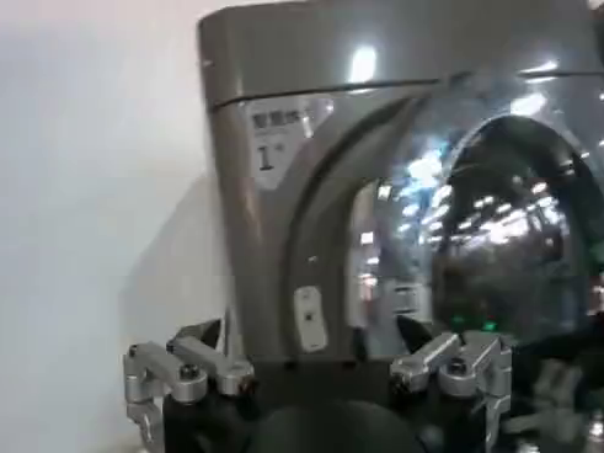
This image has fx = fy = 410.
**What's the depth to the surface at [518, 68]?**
0.624 m

**How much further from the camera does the surface at [600, 155] appear to be than the surface at [290, 171]?**
0.108 m

**How far is the surface at [290, 171] located from the surface at [415, 78]?**
0.230 m

**Report the depth value at the surface at [415, 78].**
0.585 m

**what depth is the surface at [386, 95] at**
0.575 m

